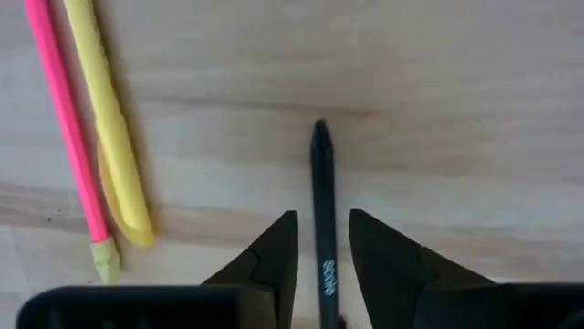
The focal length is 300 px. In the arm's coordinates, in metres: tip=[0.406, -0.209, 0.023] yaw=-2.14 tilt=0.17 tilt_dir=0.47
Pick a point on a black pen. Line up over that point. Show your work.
Black pen: pixel (322, 183)
Going straight down, the gripper lands at: (325, 193)
Offset right in the image ≈ -0.002 m
Offset up in the image ≈ 0.005 m
Image right, in the arm's axes = (cos(yaw), sin(yaw)) = (cos(-2.14), sin(-2.14)) = (-0.539, -0.842)
Image up, in the arm's axes = (-sin(yaw), cos(yaw)) = (0.842, -0.539)
Move = offset right · image right + offset up · image up = -0.002 · (-0.539, -0.842) + 0.005 · (0.842, -0.539) = (0.005, -0.001) m
Goal = tip + move = (0.406, -0.209) + (0.005, -0.001) = (0.411, -0.210) m
Length of the move = √(0.005² + (-0.001)²) = 0.005 m
Lined up before moving (within 0.02 m)? 0.005 < 0.02, so yes
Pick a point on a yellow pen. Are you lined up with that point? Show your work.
Yellow pen: pixel (104, 129)
Going straight down, the gripper lands at: (325, 193)
Offset right in the image ≈ -0.105 m
Offset up in the image ≈ 0.029 m
Image right, in the arm's axes = (cos(yaw), sin(yaw)) = (cos(-2.14), sin(-2.14)) = (-0.539, -0.842)
Image up, in the arm's axes = (-sin(yaw), cos(yaw)) = (0.842, -0.539)
Move = offset right · image right + offset up · image up = -0.105 · (-0.539, -0.842) + 0.029 · (0.842, -0.539) = (0.081, 0.073) m
Goal = tip + move = (0.406, -0.209) + (0.081, 0.073) = (0.487, -0.136) m
Length of the move = √(0.081² + 0.073²) = 0.109 m
Lined up (within 0.02 m)? 0.109 ≥ 0.02, so no
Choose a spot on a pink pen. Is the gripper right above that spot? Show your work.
Pink pen: pixel (65, 120)
Going straight down, the gripper lands at: (325, 193)
Offset right in the image ≈ -0.128 m
Offset up in the image ≈ 0.033 m
Image right, in the arm's axes = (cos(yaw), sin(yaw)) = (cos(-2.14), sin(-2.14)) = (-0.539, -0.842)
Image up, in the arm's axes = (-sin(yaw), cos(yaw)) = (0.842, -0.539)
Move = offset right · image right + offset up · image up = -0.128 · (-0.539, -0.842) + 0.033 · (0.842, -0.539) = (0.097, 0.090) m
Goal = tip + move = (0.406, -0.209) + (0.097, 0.090) = (0.503, -0.119) m
Length of the move = √(0.097² + 0.090²) = 0.132 m
Lined up (within 0.02 m)? 0.132 ≥ 0.02, so no
